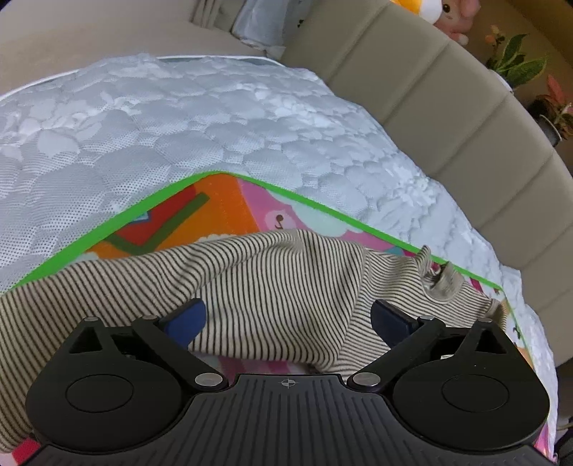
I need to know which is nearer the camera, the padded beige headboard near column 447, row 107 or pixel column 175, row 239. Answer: pixel column 175, row 239
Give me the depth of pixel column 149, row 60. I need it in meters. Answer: 0.32 m
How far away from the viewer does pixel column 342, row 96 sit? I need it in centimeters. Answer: 62 cm
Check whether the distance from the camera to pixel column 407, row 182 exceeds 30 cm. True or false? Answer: true
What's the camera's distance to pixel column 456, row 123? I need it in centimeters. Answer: 50 cm
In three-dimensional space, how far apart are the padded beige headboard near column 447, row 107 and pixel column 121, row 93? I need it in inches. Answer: 25 in
